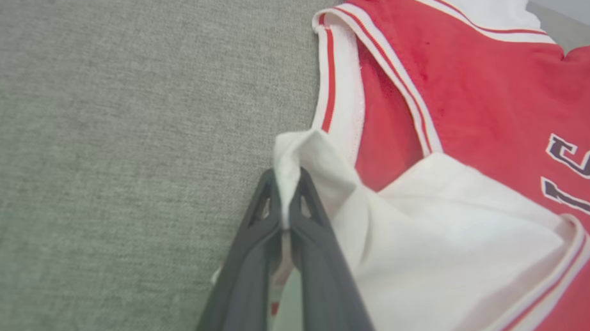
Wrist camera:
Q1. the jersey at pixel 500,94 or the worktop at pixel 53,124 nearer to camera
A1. worktop

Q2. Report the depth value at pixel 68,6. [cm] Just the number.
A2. 14.5

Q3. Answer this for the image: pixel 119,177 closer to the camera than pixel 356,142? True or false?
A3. true

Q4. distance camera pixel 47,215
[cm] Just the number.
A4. 10.3

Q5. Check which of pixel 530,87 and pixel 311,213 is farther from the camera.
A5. pixel 530,87

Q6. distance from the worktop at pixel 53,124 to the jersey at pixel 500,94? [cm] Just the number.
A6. 22.3

